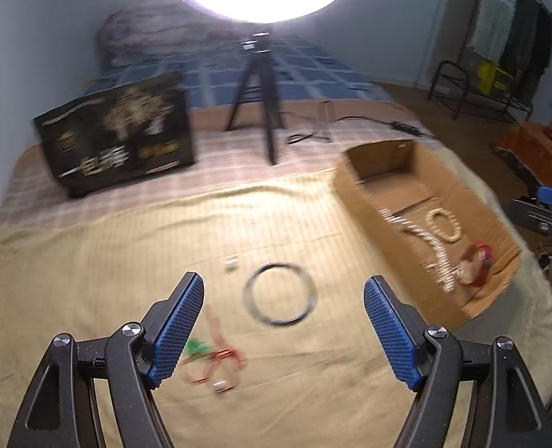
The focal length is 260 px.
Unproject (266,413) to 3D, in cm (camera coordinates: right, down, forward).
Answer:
(-0.9, 17.0, 18.9)

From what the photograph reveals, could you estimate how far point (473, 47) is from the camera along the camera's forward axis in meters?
1.134

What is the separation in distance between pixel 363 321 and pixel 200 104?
555mm

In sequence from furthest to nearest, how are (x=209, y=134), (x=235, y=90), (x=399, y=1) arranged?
(x=399, y=1) → (x=235, y=90) → (x=209, y=134)

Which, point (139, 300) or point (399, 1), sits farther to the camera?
point (399, 1)

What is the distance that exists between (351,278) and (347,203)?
0.344 feet

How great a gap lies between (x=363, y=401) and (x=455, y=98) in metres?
2.553

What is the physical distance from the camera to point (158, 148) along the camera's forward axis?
34.0 centimetres

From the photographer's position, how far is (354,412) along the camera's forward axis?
7.50 inches

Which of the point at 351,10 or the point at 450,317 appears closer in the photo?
the point at 450,317

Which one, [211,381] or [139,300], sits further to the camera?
[139,300]

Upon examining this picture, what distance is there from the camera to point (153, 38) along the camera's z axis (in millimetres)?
762

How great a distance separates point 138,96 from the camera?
281mm

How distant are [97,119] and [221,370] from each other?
1.113 feet

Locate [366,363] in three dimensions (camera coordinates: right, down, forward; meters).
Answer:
(0.088, 0.140, 0.223)

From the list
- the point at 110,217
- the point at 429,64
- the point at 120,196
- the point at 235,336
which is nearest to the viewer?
the point at 235,336

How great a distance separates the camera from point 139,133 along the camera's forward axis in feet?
1.038

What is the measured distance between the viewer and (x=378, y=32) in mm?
1406

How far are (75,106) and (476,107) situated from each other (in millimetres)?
2749

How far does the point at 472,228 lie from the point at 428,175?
11.6 cm

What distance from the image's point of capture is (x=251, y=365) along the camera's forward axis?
217 millimetres

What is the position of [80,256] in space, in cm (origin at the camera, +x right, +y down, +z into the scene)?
(-24.7, 4.5, 26.2)

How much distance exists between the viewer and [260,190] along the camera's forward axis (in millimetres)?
354
